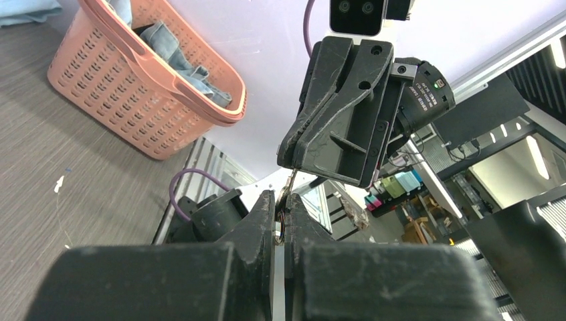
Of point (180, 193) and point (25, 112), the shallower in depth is point (25, 112).
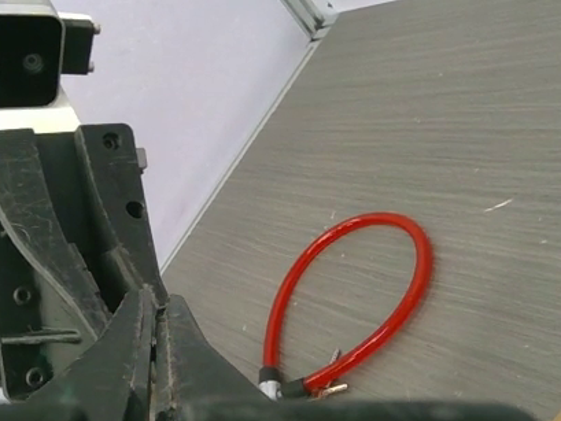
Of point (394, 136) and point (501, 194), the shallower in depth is point (501, 194).
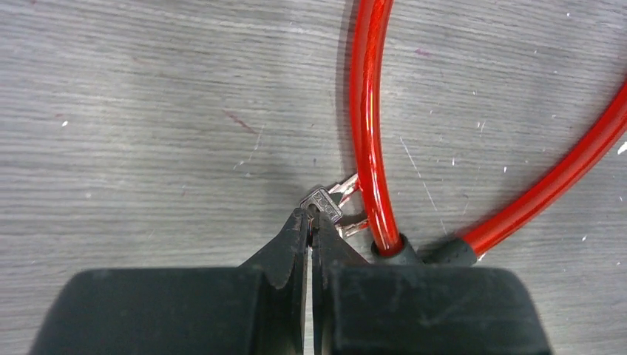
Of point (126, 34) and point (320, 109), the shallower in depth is point (126, 34).
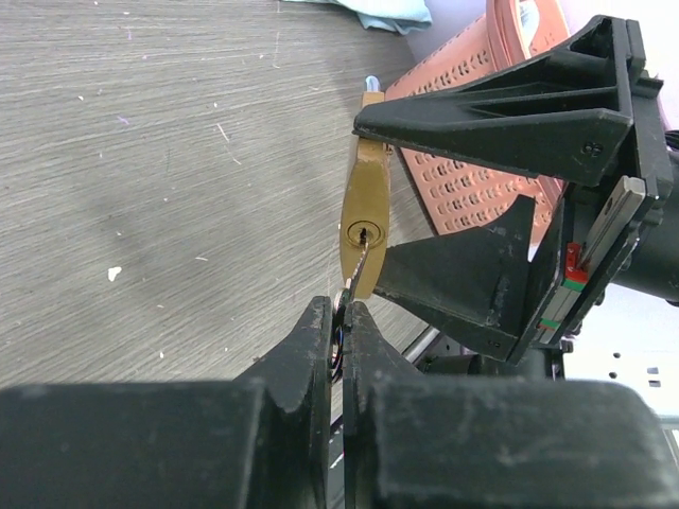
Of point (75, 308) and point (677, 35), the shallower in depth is point (75, 308).
